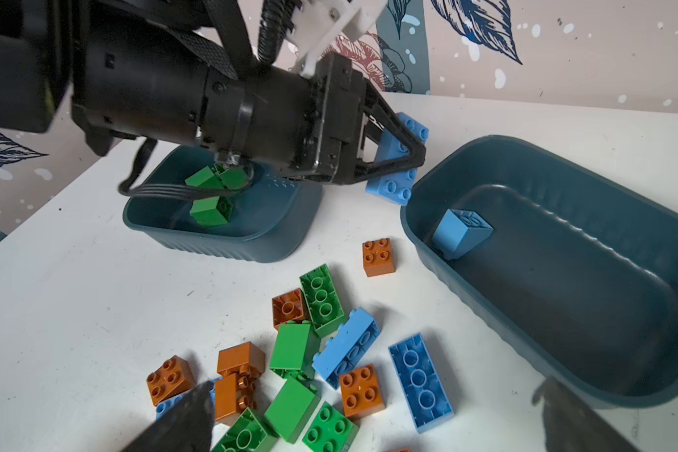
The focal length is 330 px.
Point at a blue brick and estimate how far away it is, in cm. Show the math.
Position in the image: (431, 410)
Endpoints: (403, 389), (437, 375)
Size in pixels = sqrt((437 - 403)**2 + (389 - 375)**2) = 37 px
Actual size ~ 3.1 cm
Depth = focal length * actual size / size in pixels = 330 * 3.1 / 37 = 27.6 cm
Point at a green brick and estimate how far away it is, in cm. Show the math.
Position in the image: (329, 437)
Endpoints: (311, 424), (349, 447)
Size in pixels = sqrt((349 - 311)**2 + (447 - 424)**2) = 44 px
Actual size ~ 3.5 cm
Depth = focal length * actual size / size in pixels = 330 * 3.5 / 44 = 26.2 cm
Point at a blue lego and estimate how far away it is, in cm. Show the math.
Position in the image: (464, 230)
Endpoints: (446, 212), (472, 248)
Size in pixels = sqrt((472 - 446)**2 + (248 - 212)**2) = 44 px
Actual size ~ 4.4 cm
Depth = focal length * actual size / size in pixels = 330 * 4.4 / 44 = 33.0 cm
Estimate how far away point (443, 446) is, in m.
0.260
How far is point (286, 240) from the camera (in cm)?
38.2
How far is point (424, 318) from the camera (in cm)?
32.5
